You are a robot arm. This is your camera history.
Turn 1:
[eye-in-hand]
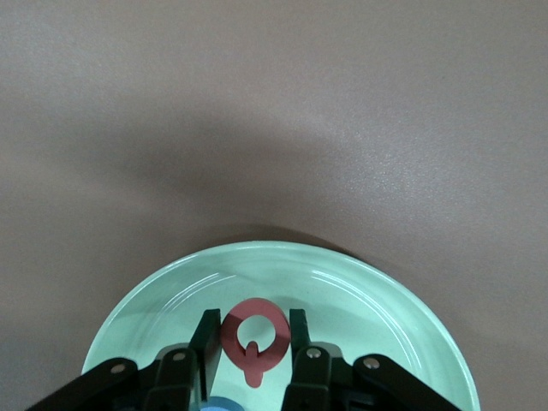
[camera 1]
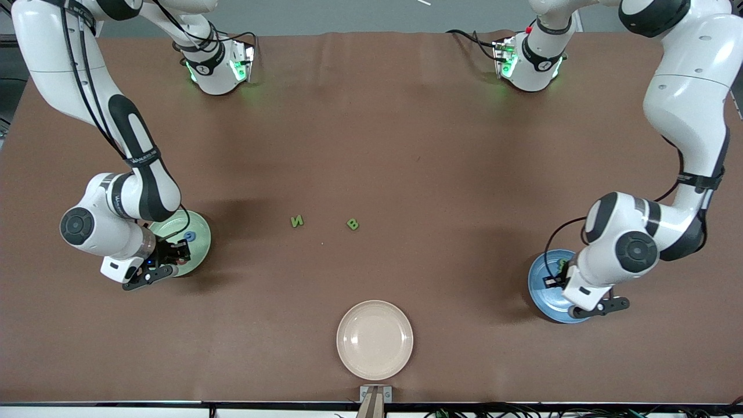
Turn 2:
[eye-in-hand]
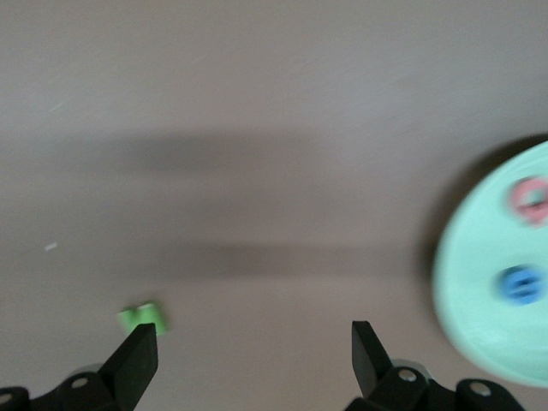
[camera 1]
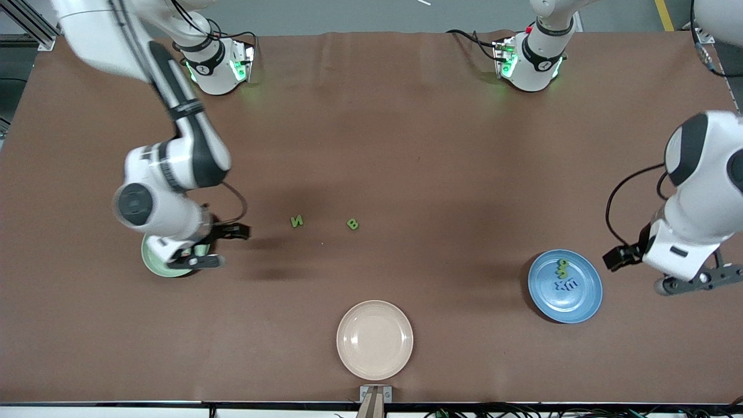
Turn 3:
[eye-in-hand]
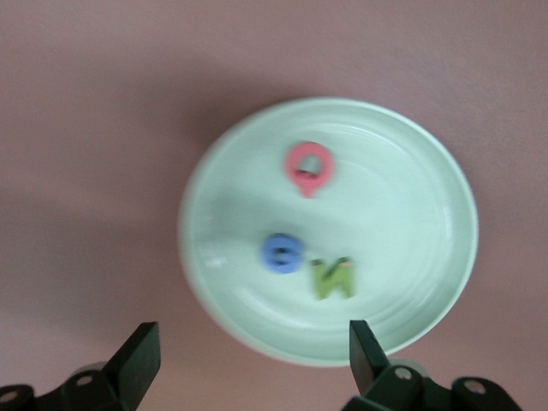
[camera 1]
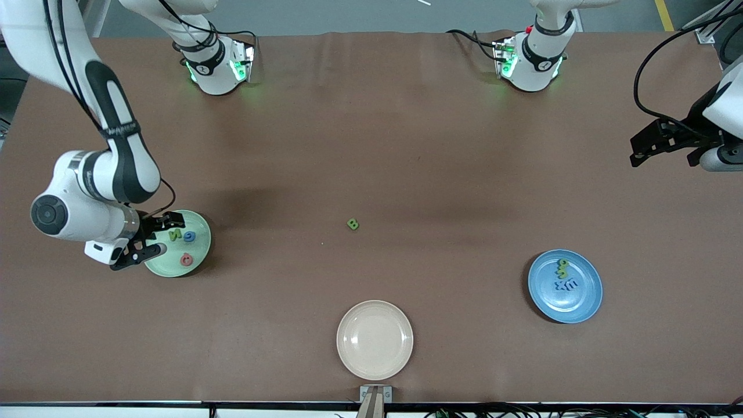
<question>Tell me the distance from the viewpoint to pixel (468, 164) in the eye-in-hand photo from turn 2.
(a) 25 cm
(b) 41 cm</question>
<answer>a</answer>
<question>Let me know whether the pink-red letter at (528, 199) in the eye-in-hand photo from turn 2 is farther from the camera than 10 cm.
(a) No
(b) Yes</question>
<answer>b</answer>
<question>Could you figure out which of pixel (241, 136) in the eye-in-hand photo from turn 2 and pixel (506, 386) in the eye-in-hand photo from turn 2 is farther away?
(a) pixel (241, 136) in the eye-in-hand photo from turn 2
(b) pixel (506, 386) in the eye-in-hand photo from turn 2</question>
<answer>b</answer>
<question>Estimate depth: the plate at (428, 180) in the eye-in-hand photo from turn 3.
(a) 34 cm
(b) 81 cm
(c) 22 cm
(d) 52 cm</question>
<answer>c</answer>
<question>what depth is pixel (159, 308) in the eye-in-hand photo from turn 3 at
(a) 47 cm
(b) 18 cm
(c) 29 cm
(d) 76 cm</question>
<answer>c</answer>
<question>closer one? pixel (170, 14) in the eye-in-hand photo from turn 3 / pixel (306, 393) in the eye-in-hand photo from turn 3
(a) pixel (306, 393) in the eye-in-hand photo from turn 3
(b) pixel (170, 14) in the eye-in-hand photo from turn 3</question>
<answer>b</answer>
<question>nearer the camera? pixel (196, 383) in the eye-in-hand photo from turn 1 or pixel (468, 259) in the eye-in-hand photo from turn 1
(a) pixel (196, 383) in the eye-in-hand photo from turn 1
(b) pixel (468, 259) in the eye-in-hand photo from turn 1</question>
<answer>a</answer>
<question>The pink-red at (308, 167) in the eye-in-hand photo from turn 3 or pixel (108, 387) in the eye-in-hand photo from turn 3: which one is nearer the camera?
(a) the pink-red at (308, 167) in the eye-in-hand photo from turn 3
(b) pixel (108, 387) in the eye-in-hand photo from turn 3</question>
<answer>b</answer>
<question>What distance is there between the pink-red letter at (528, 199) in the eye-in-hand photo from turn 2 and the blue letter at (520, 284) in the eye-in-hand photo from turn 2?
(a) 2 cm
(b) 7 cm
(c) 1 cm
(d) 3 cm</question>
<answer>b</answer>
